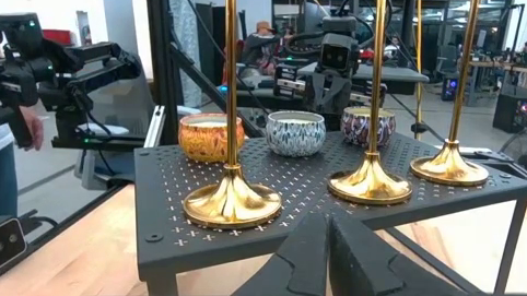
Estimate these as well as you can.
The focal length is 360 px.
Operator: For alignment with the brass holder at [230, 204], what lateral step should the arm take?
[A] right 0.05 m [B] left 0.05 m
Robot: B
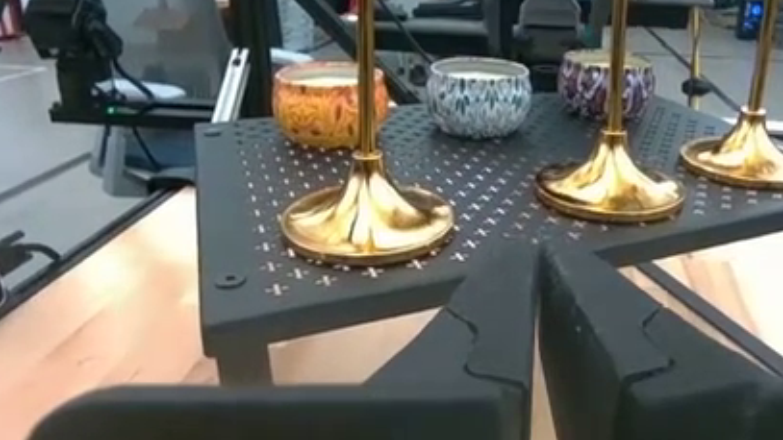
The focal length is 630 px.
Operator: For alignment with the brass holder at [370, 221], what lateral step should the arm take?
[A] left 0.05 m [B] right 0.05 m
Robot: A
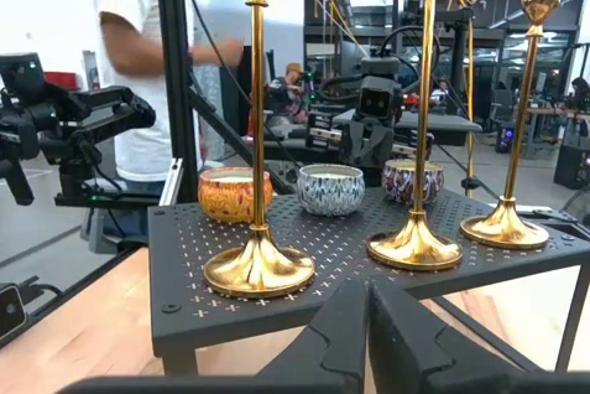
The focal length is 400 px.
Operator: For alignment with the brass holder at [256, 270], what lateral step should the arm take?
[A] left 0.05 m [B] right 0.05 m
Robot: A
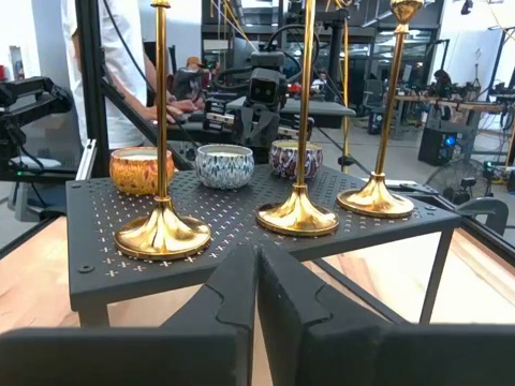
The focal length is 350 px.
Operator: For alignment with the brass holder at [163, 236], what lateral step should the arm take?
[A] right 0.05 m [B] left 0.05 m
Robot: B
